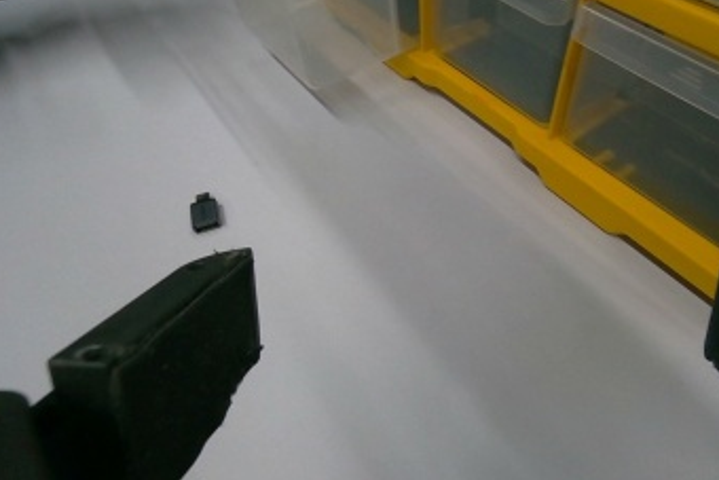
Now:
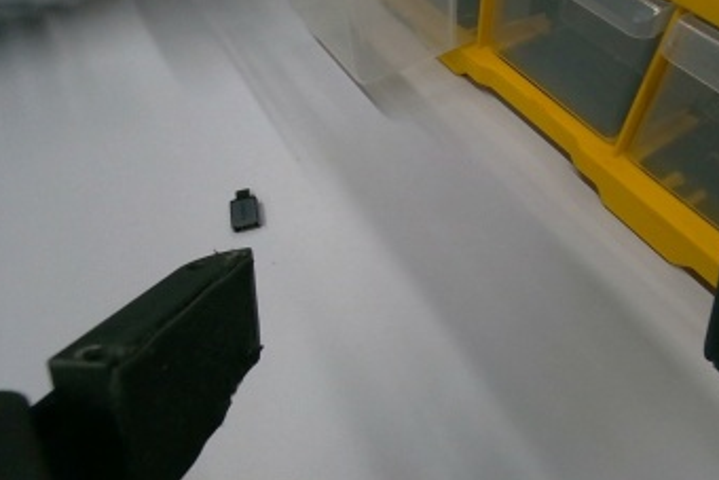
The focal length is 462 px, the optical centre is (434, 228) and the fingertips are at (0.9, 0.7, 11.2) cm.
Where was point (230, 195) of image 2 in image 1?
[190, 199]
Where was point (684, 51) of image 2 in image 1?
[591, 34]
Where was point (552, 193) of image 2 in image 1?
[497, 178]
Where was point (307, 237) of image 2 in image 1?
[266, 234]
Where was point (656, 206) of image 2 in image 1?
[590, 181]
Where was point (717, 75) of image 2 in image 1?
[621, 52]
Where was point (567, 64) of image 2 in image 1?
[501, 59]
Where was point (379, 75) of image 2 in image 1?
[329, 80]
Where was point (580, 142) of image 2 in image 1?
[518, 129]
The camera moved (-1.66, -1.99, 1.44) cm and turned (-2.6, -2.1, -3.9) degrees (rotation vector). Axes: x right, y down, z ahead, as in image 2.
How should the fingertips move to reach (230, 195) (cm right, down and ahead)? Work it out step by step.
In image 1: (190, 199)
Lens distortion: small
Without the rotation = (190, 199) rotated by (2.6, 2.1, 3.9) degrees = (213, 163)
Disparity in y = 163 - 195 = -32 px
Pixels from centre = 163 - 228 = -65 px
Depth = (focal length * move down - pixels from centre * move ahead) / disparity = (462 * (-1.99) - (-65) * 1.44) / (-32) = (-919.38 - (-93.6)) / (-32) = -825.78 / (-32) = 25.8 cm
Right of the camera = (x - centre x) * depth / focal length = (230 - 434) * 25.8 / 462 = -11.4 cm
Down from the camera = (y - centre y) * depth / focal length = (195 - 228) * 25.8 / 462 = -1.8 cm
Offset = (right, down, depth) - fingertips = (-11.4, -1.8, 25.8) - (0.9, 0.7, 11.2) = (-12.3, -2.5, 14.6) cm
Between the fingers? no
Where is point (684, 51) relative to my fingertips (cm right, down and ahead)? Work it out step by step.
In image 1: (591, 34)
Lens distortion: small
Without the rotation = (591, 34) rotated by (2.6, 2.1, 3.9) degrees = (628, 18)
Disparity in x = 628 - 684 = -56 px
Pixels from centre = 628 - 434 = 194 px
Depth = (focal length * move right - pixels from centre * move ahead) / disparity = (462 * (-1.66) - 194 * 1.44) / (-56) = (-766.92 - 279.36) / (-56) = -1046.28 / (-56) = 18.7 cm
Right of the camera: about 10.2 cm
Down from the camera: about -7.3 cm
Offset = (right, down, depth) - fingertips = (10.2, -7.3, 18.7) - (0.9, 0.7, 11.2) = (9.3, -8.0, 7.5) cm
Between the fingers? no
